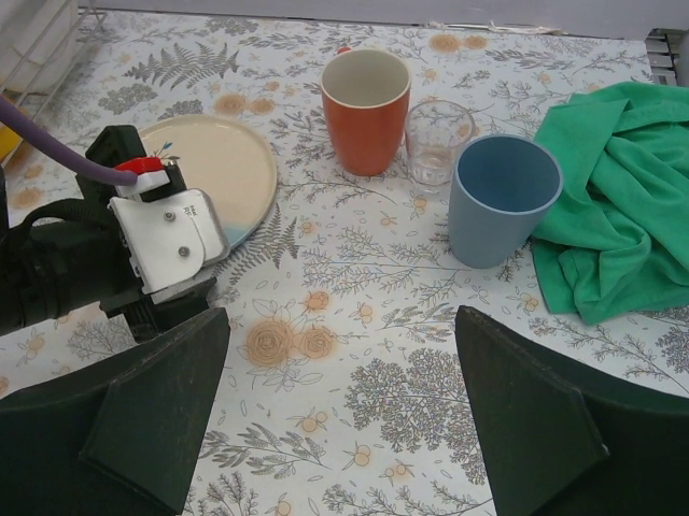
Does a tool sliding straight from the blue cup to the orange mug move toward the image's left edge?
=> Yes
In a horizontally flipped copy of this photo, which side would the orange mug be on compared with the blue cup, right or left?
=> Right
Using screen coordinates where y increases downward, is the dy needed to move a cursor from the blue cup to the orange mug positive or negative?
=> Negative
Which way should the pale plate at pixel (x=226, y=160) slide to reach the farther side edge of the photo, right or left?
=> Right
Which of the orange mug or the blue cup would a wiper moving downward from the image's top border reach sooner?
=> The orange mug
